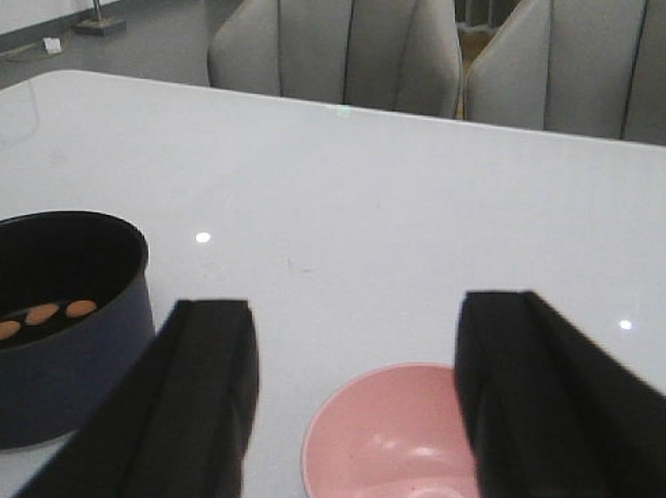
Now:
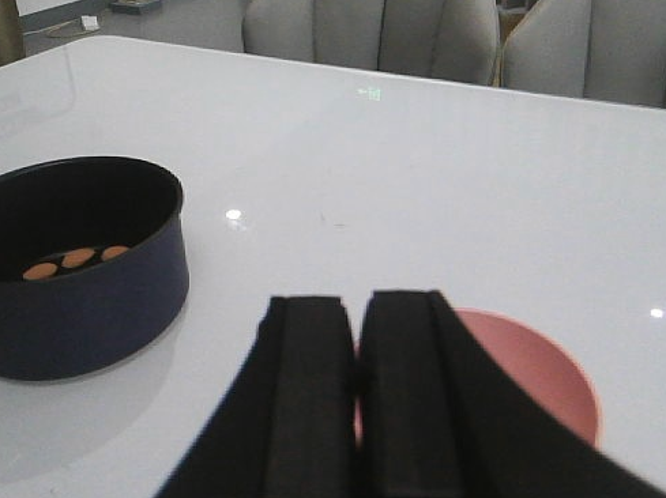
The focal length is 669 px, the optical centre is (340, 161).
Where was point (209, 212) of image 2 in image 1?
[175, 255]
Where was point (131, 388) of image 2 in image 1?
hidden
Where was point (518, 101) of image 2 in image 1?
[481, 133]
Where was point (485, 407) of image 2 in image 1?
on the gripper
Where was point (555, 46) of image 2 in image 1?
[516, 74]
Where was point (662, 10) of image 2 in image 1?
[618, 37]
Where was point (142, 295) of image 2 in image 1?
[108, 358]
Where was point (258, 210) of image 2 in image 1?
[224, 253]
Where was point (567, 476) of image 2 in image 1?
on the gripper
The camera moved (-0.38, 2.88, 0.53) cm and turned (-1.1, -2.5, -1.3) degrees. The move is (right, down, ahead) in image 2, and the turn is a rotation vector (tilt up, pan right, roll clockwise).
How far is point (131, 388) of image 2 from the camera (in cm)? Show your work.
Match in image 1: hidden, so can't triangulate
Depth: about 43.6 cm
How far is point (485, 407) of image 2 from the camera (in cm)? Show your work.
Match in image 1: it moves with the camera, so can't triangulate
Depth: about 8.1 cm
